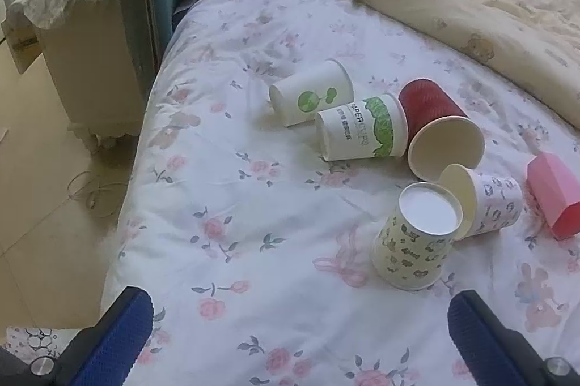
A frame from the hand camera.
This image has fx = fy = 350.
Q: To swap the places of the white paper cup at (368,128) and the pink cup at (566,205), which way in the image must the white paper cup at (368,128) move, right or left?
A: right
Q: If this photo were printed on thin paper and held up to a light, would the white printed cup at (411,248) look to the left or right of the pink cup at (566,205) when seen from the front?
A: left
